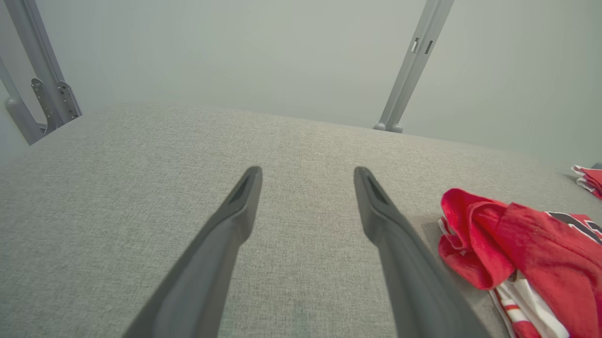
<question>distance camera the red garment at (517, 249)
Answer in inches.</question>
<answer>6.8 inches</answer>
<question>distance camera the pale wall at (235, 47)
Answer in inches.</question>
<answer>24.2 inches</answer>
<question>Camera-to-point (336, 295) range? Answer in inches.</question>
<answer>6.9 inches</answer>
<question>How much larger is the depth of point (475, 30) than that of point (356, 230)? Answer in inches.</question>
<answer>14.5 inches</answer>
